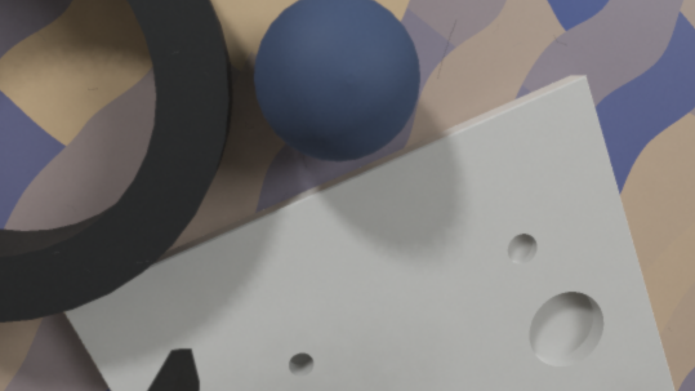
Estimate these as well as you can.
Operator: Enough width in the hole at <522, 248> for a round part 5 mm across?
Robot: Yep
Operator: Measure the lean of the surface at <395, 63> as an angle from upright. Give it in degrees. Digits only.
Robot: 56
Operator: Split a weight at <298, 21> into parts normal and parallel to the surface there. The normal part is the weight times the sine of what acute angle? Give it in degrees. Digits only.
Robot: 37
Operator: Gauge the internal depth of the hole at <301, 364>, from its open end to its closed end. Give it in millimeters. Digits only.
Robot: 7
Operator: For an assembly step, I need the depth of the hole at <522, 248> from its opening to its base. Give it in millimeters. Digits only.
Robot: 3
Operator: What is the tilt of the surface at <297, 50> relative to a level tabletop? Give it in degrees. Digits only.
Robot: 37
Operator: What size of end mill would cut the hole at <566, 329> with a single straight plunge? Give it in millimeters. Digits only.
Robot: 25
